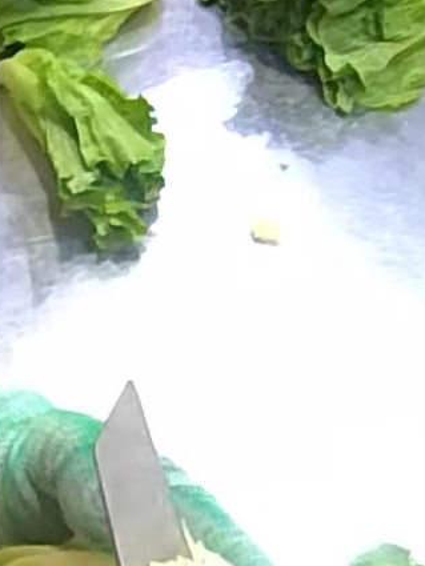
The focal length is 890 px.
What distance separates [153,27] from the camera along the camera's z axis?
0.741 metres

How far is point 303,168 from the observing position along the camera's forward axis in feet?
2.142

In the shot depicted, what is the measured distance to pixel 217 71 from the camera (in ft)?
2.357

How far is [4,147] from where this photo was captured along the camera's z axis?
24.94 inches

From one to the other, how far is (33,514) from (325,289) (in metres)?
0.366

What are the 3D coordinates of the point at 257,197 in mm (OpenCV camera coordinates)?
(32, -62, 633)

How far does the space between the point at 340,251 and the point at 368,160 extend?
0.092 metres

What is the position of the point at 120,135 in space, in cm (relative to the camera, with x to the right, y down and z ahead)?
(-6.1, -10.0, 58.8)

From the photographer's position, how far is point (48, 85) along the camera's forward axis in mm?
577

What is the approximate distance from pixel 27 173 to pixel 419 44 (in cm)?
33.1

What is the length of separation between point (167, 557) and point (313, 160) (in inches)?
19.81

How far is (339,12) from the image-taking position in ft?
2.180

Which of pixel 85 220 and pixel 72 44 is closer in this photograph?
pixel 85 220

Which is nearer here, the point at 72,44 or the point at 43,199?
the point at 43,199

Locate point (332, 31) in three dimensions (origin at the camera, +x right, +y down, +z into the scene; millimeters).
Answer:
(94, -197, 677)

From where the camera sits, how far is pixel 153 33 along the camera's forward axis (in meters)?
0.738

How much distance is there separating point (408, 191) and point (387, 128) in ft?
0.218

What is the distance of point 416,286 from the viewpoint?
0.601 m

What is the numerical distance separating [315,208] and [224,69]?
0.556ft

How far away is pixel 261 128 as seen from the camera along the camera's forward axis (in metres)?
0.679
